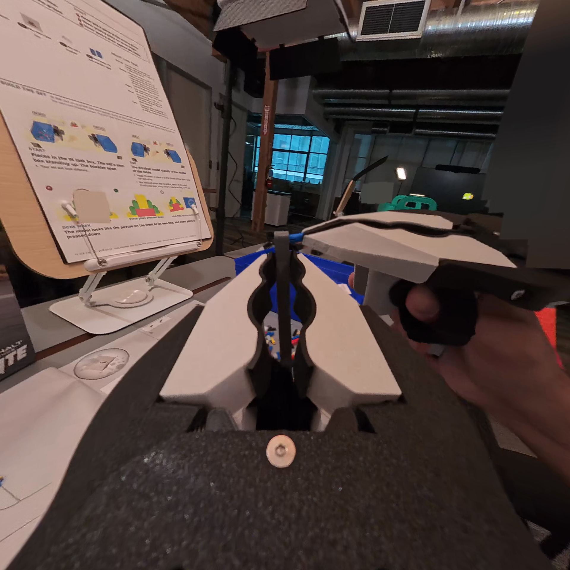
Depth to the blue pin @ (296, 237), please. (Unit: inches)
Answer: approximately 5.2 inches
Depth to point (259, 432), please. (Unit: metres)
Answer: approximately 0.053 metres
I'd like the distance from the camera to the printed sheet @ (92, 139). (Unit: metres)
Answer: approximately 0.377 metres
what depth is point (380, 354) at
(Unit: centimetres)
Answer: approximately 7.6 centimetres
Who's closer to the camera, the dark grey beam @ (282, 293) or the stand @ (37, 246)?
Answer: the dark grey beam
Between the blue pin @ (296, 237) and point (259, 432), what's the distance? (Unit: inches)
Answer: approximately 3.9 inches
